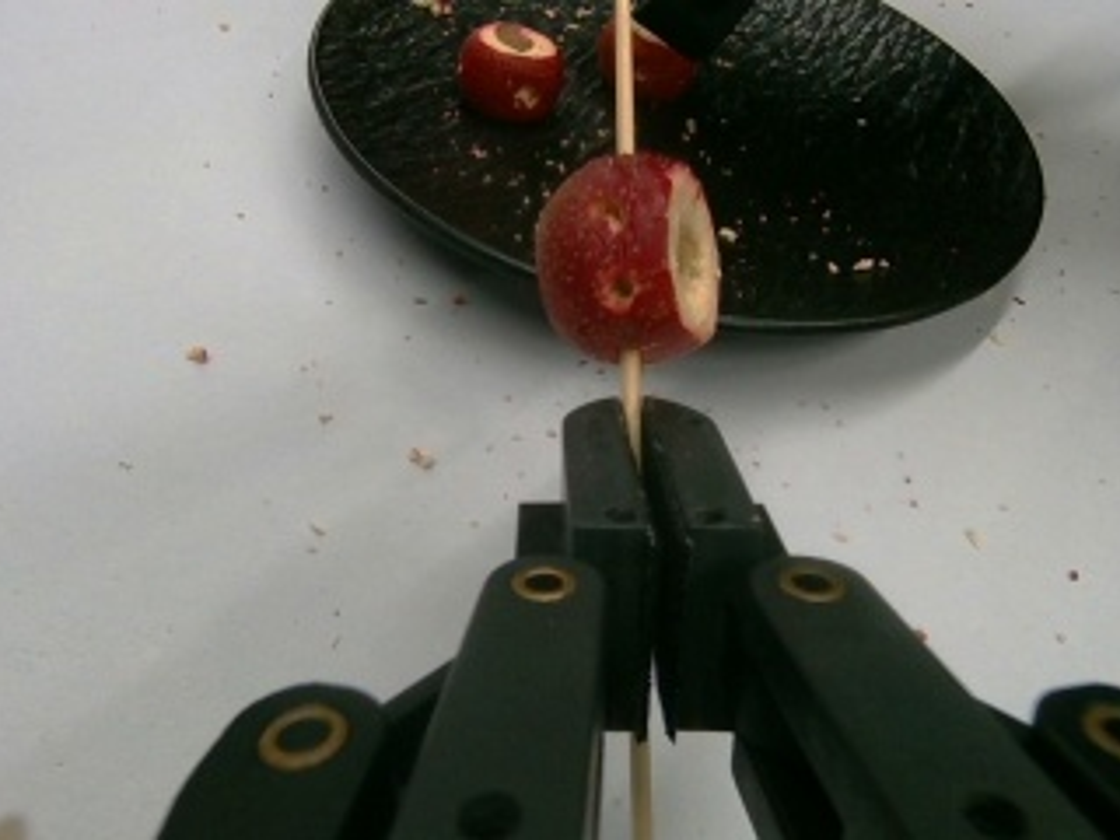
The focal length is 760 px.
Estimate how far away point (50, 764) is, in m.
0.111
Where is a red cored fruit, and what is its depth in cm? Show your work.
Pixel: (628, 243)
Opposite edges: (628, 155), (628, 348)
Size in the image = 348 - 155 = 193 px
Physical size: about 2.2 cm
Depth = focal length * physical size / size in the image = 760 * 2.2 / 193 = 8.7 cm
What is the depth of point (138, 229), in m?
0.183
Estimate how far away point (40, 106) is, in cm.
20.7
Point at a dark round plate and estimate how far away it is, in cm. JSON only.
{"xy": [855, 145], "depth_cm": 22.9}
